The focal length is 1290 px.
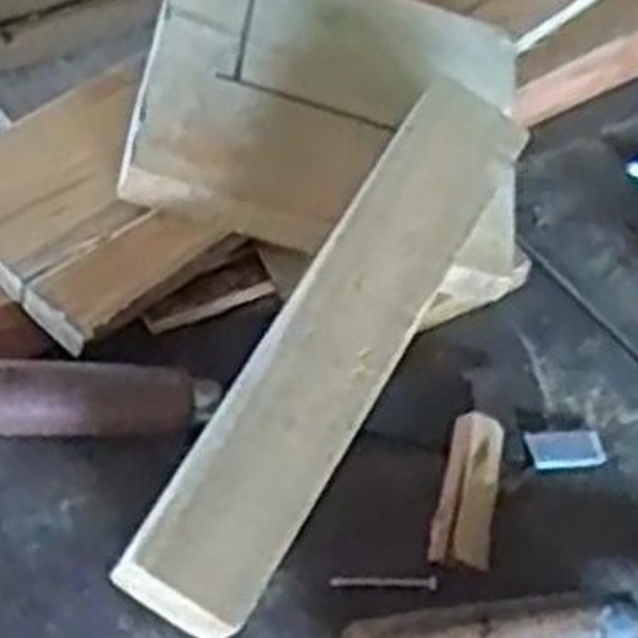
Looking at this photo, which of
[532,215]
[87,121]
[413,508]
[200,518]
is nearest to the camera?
[200,518]

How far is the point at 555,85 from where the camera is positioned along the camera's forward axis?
0.71m

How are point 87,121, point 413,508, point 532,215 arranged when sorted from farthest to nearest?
point 532,215
point 87,121
point 413,508

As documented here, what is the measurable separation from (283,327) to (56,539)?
0.405ft

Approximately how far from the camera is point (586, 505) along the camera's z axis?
0.55m

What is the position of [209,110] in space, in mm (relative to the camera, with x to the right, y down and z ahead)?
(-48, -91, 571)

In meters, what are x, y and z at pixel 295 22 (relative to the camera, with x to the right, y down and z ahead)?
(-0.011, -0.137, 0.607)

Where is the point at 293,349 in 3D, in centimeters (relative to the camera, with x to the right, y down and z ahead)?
(-1.0, 1.2, 48.7)

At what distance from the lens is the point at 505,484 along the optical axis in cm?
54.8

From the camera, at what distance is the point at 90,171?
1.882 ft

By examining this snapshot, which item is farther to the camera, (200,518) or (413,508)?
(413,508)

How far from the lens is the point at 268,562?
45.8cm

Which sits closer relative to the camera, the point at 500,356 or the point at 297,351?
the point at 297,351

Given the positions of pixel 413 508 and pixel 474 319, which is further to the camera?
pixel 474 319

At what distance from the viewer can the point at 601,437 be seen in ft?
1.89

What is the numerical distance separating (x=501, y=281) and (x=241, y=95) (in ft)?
0.48

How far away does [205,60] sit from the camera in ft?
1.91

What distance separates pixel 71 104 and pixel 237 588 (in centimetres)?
25.4

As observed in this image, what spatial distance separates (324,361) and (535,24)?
304 millimetres

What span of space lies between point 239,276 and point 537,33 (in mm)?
232

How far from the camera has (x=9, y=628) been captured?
48.1 cm

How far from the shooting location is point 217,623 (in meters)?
0.45

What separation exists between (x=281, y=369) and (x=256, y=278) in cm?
12.6
